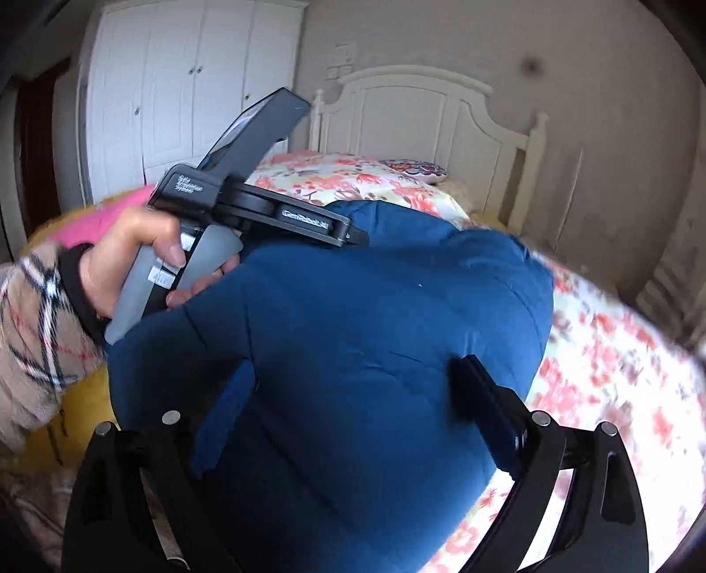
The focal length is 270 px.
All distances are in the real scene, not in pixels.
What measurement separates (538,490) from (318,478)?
0.064 meters

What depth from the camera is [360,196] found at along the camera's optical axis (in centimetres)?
47.7

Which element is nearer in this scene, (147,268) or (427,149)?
(147,268)

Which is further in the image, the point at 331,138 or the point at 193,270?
the point at 331,138

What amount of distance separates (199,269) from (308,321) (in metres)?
0.092

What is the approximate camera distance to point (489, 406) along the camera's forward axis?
0.080 m

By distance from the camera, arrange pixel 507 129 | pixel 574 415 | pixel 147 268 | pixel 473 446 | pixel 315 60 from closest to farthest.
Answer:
1. pixel 473 446
2. pixel 147 268
3. pixel 574 415
4. pixel 507 129
5. pixel 315 60

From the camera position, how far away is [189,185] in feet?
0.396

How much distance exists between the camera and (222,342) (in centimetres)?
10.4

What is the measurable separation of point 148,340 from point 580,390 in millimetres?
333

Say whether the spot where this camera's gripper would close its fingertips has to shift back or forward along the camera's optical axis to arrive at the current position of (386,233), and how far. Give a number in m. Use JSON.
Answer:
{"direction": "forward", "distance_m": 0.112}

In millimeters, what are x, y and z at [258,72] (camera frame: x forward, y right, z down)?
(1476, -731, -1661)

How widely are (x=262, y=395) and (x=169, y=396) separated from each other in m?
0.040

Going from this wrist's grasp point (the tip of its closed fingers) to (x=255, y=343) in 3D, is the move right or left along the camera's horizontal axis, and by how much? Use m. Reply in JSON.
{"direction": "left", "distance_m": 0.043}

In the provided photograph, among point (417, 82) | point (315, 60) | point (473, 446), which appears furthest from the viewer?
point (315, 60)

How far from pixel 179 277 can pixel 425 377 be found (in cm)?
15.1

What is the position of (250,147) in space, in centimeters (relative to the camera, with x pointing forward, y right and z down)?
(14.4, -6.5, -9.0)

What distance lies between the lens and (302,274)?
0.441 ft

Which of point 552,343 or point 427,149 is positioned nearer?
point 552,343

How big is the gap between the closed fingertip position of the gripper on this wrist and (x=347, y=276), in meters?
0.045

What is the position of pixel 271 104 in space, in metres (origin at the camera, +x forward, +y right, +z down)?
(0.141, -0.054, -0.122)

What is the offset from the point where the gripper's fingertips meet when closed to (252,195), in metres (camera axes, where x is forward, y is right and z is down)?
(0.008, -0.058, -0.090)

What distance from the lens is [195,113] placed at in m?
1.366

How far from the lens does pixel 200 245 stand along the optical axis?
0.149 meters

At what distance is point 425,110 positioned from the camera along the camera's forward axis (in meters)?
1.105

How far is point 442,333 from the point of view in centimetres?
11.6

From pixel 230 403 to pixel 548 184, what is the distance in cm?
125.7
